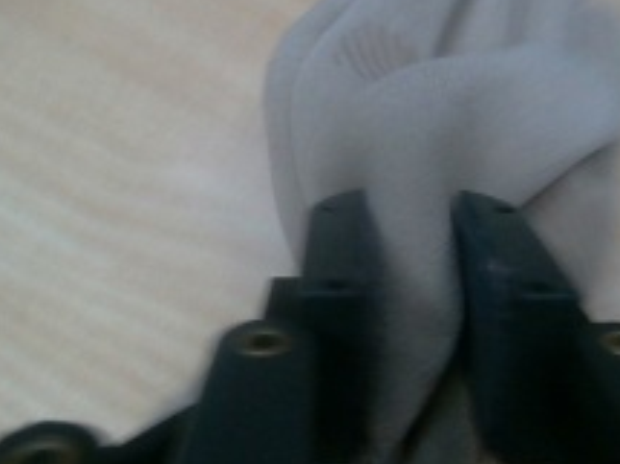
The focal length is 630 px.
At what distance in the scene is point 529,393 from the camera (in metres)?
0.08

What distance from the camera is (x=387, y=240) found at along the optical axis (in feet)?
0.33

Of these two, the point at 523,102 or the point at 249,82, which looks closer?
the point at 523,102

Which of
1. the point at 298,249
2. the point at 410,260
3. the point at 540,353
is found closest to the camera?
the point at 540,353

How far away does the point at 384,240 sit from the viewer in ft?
0.33

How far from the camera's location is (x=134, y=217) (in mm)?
154

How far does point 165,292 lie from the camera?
0.470 feet

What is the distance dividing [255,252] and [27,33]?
109mm

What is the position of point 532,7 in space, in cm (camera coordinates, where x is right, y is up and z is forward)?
(5.1, 5.2, 13.9)

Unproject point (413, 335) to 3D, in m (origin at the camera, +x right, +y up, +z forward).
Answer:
(0.016, -0.016, 0.095)

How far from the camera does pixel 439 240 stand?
100 mm

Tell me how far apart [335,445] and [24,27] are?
172 mm

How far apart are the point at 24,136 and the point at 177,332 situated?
0.08 m

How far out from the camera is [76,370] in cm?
13.8

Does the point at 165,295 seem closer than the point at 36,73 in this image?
Yes

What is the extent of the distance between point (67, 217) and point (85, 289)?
0.02 m

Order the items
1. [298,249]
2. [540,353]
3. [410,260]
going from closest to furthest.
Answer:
[540,353]
[410,260]
[298,249]

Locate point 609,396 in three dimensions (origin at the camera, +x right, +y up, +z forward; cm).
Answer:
(3.1, -1.7, 6.2)

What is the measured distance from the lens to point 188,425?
2.41 inches

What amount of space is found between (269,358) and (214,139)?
102 mm

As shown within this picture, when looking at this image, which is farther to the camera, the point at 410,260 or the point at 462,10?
the point at 462,10

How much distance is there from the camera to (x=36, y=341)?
0.14 metres
